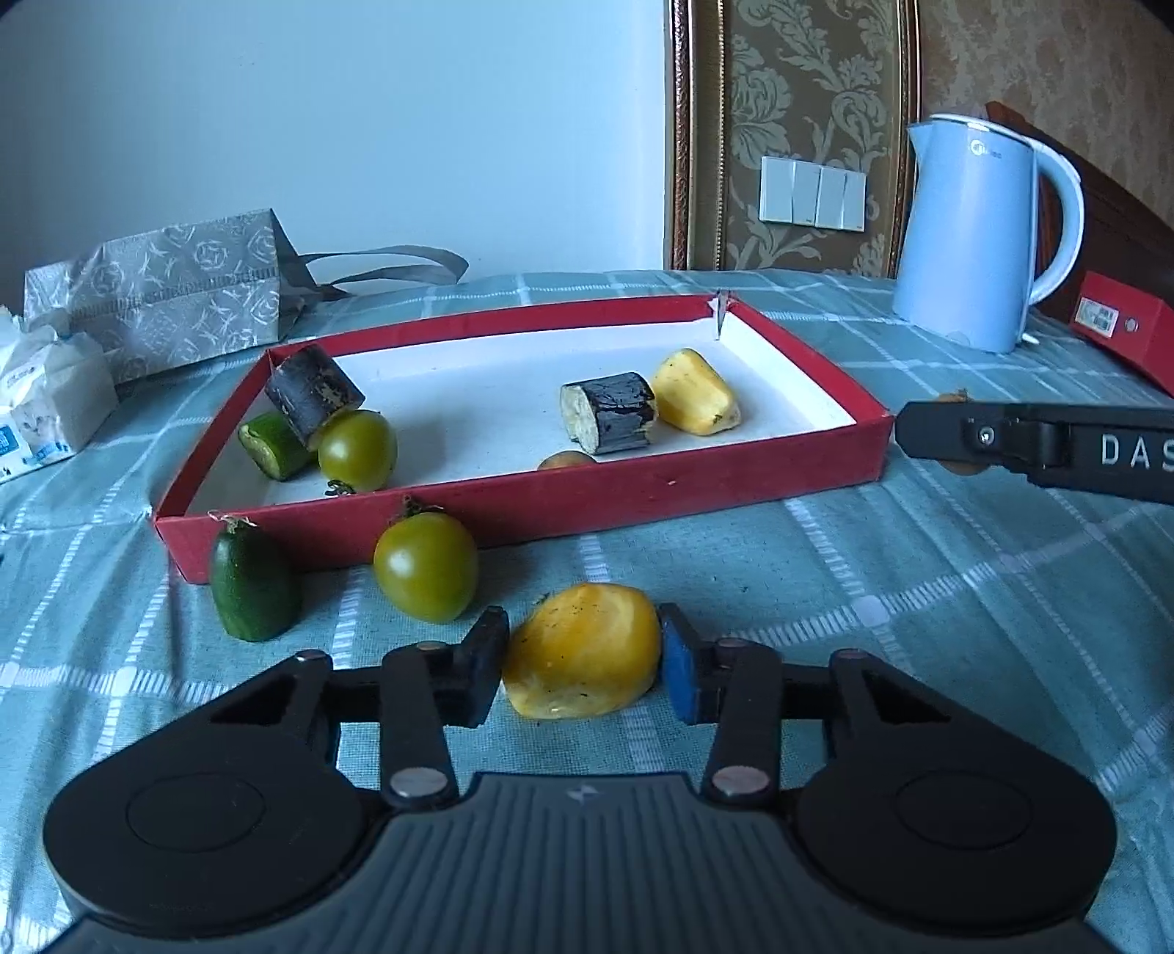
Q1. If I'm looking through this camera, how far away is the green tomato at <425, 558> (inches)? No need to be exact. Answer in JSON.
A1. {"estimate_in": 6}

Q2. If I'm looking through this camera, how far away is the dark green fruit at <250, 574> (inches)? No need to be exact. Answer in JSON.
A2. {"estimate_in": 6}

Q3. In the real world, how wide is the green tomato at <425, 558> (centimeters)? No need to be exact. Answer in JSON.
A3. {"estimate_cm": 3}

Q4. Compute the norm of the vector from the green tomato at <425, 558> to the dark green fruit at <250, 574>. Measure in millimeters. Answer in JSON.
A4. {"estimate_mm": 61}

